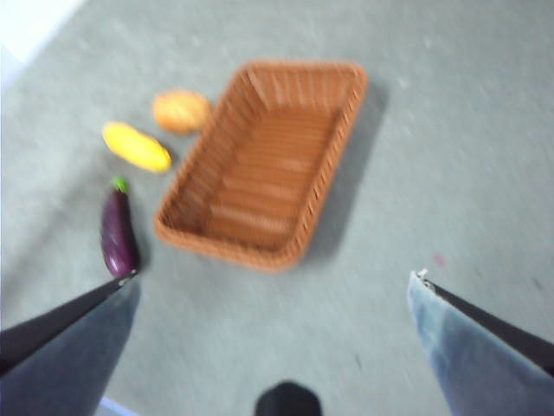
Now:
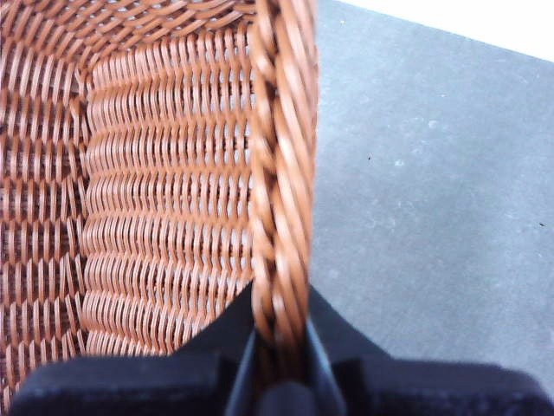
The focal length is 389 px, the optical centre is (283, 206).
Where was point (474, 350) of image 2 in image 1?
[514, 223]
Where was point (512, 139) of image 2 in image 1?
[510, 35]
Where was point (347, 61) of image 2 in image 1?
[336, 17]
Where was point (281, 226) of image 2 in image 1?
moved
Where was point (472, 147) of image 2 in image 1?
[471, 52]
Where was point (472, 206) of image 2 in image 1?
[483, 100]
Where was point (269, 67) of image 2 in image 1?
moved
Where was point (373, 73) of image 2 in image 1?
[363, 19]
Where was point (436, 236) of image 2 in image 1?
[452, 133]
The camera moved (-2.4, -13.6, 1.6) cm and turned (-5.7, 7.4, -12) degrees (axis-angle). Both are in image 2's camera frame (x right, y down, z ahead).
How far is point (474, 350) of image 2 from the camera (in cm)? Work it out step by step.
Same point in image 1: (514, 223)
Lens distortion: small
With the camera's turn undone = (514, 223) rotated by (5.7, -7.4, 12) degrees = (446, 224)
Shift in y = 224 - 350 = -126 px
Pixels from centre = 224 - 206 = 18 px
Depth = (focal length * move down - pixels from centre * move ahead) / shift = (389 * (-13.6) - 18 * 1.6) / (-126) = (-5290.4 - 28.8) / (-126) = -5319.2 / (-126) = 42.2 cm
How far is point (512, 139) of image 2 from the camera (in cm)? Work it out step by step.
Same point in image 1: (510, 35)
Lens distortion: small
With the camera's turn undone = (510, 35) rotated by (5.7, -7.4, 12) degrees = (488, 46)
Shift in y = 46 - 139 = -93 px
Pixels from centre = 46 - 206 = -160 px
Depth = (focal length * move down - pixels from centre * move ahead) / shift = (389 * (-13.6) - (-160) * 1.6) / (-93) = (-5290.4 - (-256)) / (-93) = -5034.4 / (-93) = 54.1 cm
